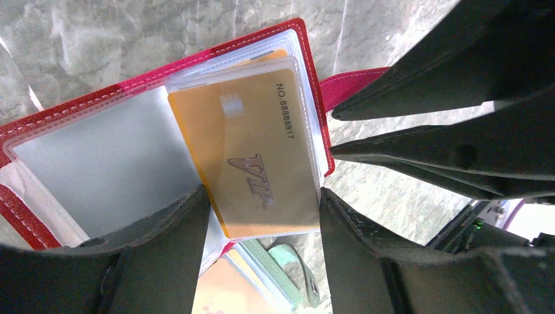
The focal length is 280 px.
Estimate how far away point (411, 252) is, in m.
0.067
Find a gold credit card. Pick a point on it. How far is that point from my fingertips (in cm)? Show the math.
Where the fingertips would meet: pixel (265, 192), depth ≈ 14.9 cm
Gold credit card: pixel (239, 117), depth ≈ 12.1 cm
Forward = object depth − fingertip depth = 12.1 − 14.9 = -2.8 cm
Right of the fingertips ≈ -1.0 cm
Down from the fingertips ≈ -3.5 cm
Straight-line distance = √(forward² + right² + down²) = √((-2.8)² + (-1.0)² + (-3.5)²) = 4.6 cm
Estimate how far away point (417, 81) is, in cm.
11.7
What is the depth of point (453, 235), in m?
0.372
